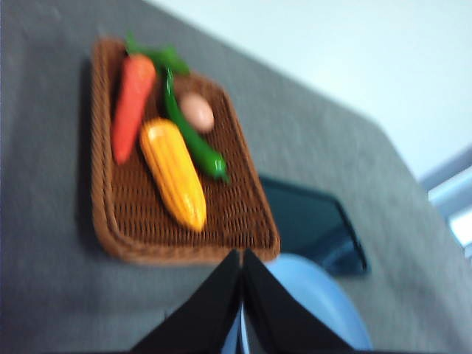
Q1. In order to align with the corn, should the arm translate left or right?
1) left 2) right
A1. 1)

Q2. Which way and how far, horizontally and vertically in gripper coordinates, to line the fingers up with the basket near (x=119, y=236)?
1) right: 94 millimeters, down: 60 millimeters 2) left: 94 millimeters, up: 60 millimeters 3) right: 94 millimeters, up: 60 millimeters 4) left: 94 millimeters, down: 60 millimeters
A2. 4)

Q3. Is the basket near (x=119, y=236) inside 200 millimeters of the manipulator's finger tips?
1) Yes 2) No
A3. 1)

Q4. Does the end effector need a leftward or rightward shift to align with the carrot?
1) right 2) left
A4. 2)

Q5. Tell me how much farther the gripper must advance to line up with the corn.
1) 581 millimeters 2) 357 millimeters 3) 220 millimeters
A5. 3)

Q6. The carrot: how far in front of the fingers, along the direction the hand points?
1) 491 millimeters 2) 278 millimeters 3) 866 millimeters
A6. 2)

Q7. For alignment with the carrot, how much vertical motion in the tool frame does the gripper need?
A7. Up: 17 millimeters.

